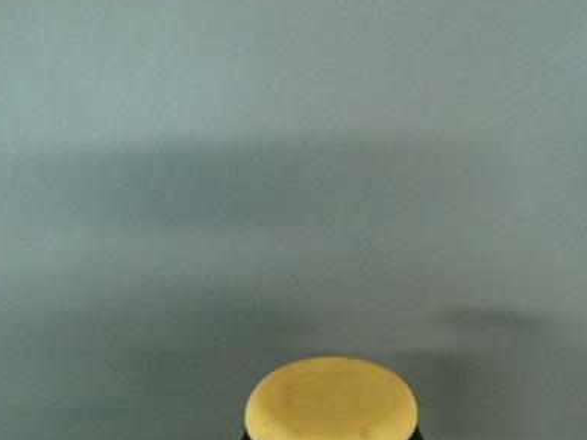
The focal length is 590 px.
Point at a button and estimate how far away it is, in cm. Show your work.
Pixel: (329, 416)
Edges: (244, 418), (416, 418)
Size in the image = 416 - 244 = 172 px
Real size: about 3.9 cm
Distance from the camera = focal length * real size / size in the image = 590 * 3.9 / 172 = 13.4 cm
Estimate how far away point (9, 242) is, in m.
0.223
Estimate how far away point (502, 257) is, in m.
0.201
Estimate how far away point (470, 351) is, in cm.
20.9
